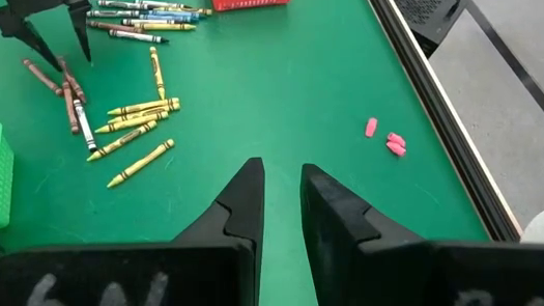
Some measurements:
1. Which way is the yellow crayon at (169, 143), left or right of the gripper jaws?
Left
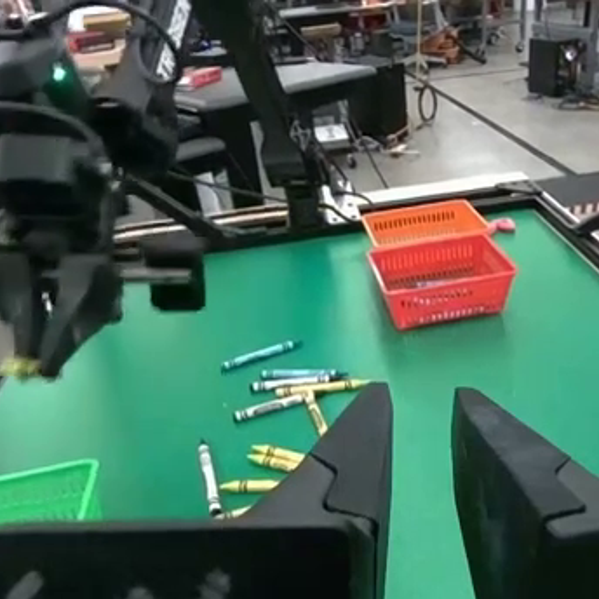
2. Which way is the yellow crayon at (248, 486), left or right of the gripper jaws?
Left
